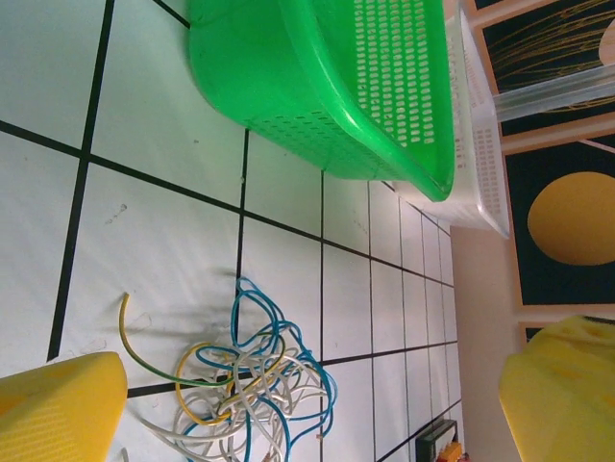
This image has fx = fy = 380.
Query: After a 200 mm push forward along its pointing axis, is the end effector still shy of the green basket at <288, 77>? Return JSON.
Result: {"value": false}
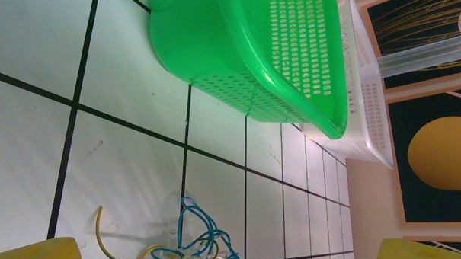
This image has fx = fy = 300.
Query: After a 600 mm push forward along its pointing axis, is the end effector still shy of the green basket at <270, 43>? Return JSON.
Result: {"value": false}
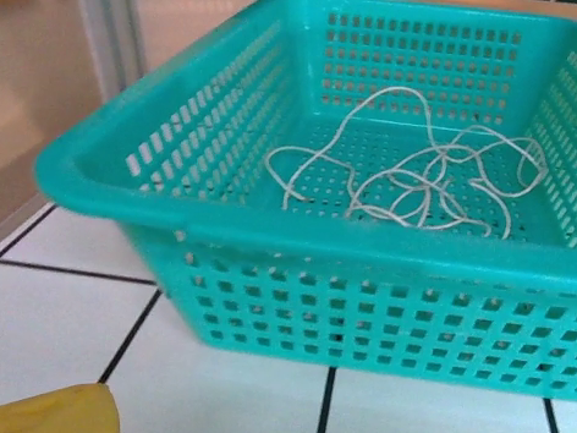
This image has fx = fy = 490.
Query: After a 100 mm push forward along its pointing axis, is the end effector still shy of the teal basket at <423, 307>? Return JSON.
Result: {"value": false}
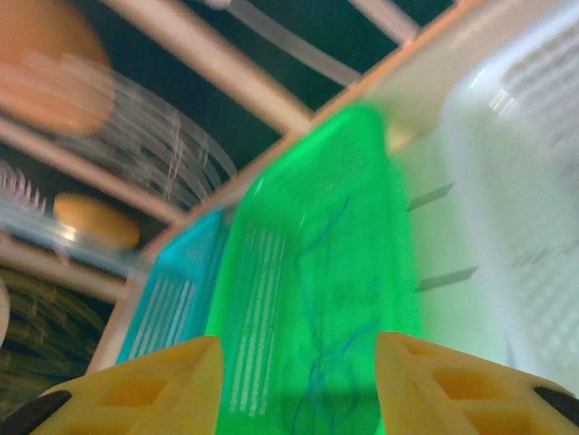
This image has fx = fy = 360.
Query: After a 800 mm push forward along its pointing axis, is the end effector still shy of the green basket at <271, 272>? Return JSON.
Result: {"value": false}
